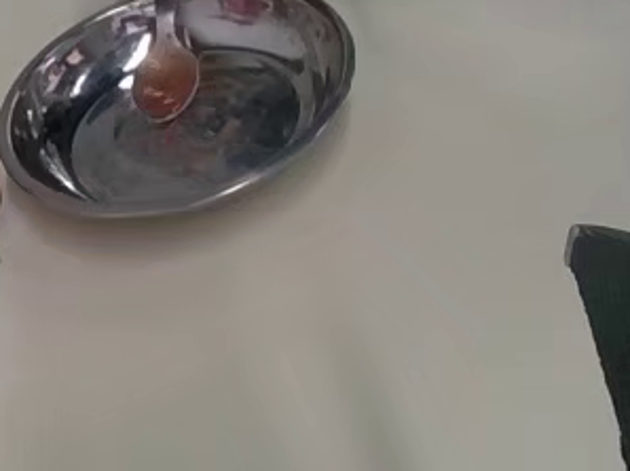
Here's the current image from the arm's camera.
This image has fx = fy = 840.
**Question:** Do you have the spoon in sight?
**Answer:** yes

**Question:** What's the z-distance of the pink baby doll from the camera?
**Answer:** There isn't a pink baby doll in this view.

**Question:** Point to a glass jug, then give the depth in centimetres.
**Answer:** No glass jug in view, so I can't say.

